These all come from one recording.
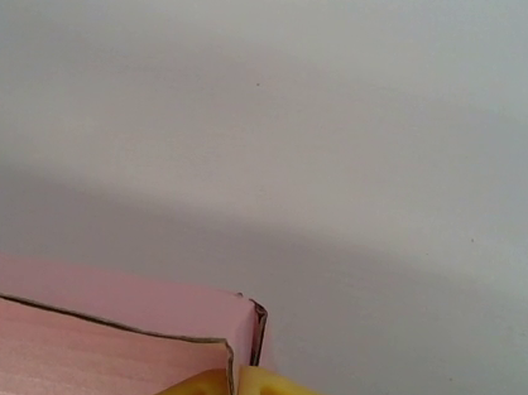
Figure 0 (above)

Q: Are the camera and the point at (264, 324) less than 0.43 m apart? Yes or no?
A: yes
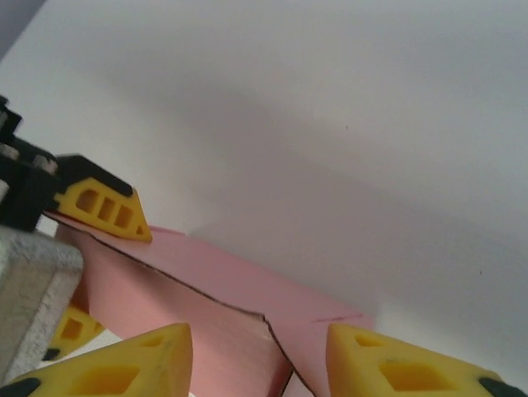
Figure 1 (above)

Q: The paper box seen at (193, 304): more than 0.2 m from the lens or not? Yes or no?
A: no
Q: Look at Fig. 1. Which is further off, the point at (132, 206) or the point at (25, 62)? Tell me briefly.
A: the point at (25, 62)
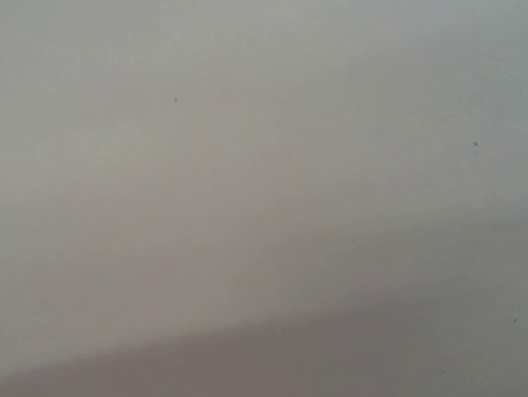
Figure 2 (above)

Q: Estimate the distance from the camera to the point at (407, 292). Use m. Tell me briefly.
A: Depth: 0.178 m.
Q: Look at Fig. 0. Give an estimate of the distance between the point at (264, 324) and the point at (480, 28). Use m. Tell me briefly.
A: I get 0.191 m.
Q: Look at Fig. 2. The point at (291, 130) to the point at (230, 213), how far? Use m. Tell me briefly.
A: Straight line: 0.040 m.
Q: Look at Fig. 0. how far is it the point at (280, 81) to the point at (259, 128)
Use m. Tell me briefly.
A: Roughly 0.030 m in a straight line.
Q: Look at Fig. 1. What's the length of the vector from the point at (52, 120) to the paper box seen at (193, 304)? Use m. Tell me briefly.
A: My estimate is 0.393 m.
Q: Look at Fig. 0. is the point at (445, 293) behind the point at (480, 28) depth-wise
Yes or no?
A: no
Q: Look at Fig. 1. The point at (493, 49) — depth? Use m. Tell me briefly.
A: About 0.236 m.
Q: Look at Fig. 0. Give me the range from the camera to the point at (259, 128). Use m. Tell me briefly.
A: Approximately 0.244 m.
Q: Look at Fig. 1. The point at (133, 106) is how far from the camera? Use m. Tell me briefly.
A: About 0.364 m from the camera.
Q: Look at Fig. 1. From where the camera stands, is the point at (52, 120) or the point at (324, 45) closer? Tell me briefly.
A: The point at (324, 45) is closer.
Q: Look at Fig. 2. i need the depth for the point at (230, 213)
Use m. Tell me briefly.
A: 0.215 m or so.
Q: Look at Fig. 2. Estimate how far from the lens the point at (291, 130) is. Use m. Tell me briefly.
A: About 0.220 m.
